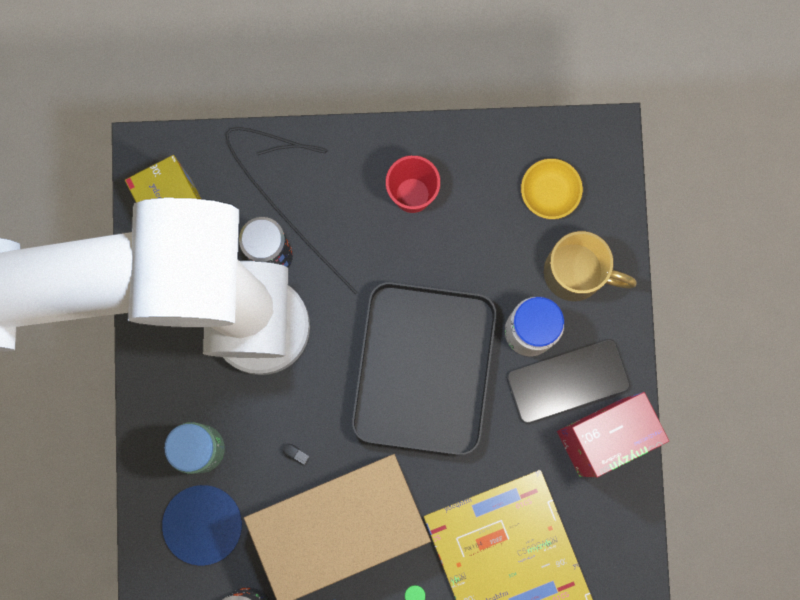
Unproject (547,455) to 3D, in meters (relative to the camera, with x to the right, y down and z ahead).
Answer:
(0.183, 0.193, 1.718)

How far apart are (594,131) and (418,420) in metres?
0.43

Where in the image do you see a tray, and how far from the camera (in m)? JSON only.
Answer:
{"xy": [424, 368], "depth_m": 1.728}

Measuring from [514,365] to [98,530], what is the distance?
1.17 metres

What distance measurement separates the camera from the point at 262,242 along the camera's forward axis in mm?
1615

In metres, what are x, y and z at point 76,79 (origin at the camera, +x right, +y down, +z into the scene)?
(-0.629, -0.429, 2.693)

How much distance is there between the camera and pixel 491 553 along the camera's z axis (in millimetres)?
1689

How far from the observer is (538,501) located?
1697 mm

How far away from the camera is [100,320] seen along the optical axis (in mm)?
2636

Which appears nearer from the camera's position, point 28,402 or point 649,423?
point 649,423

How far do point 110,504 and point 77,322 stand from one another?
0.35 meters

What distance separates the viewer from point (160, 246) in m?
1.16

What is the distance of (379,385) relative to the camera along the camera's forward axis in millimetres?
1726

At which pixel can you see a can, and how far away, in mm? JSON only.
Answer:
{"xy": [265, 242], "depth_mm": 1615}

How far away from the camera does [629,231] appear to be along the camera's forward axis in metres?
1.75

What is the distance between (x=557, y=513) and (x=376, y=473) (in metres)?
0.24

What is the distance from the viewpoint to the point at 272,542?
161.4 centimetres

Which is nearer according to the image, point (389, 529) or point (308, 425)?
point (389, 529)

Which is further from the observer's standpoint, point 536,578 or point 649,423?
point 536,578
